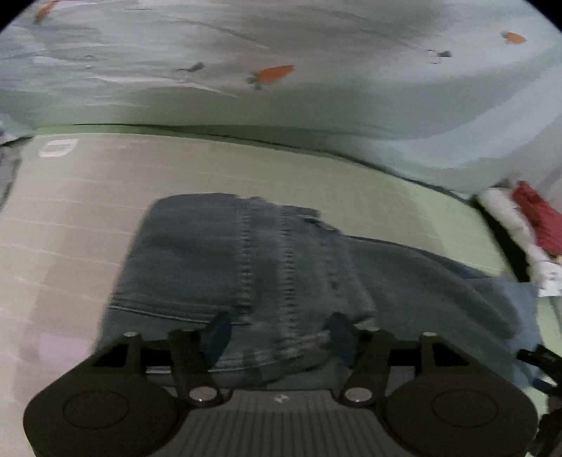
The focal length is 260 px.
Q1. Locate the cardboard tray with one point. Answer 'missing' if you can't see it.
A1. missing

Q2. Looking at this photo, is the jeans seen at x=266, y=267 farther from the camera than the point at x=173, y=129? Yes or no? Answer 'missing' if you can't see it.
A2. no

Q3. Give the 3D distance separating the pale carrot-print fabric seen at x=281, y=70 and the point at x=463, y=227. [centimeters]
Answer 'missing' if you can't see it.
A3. 47.6

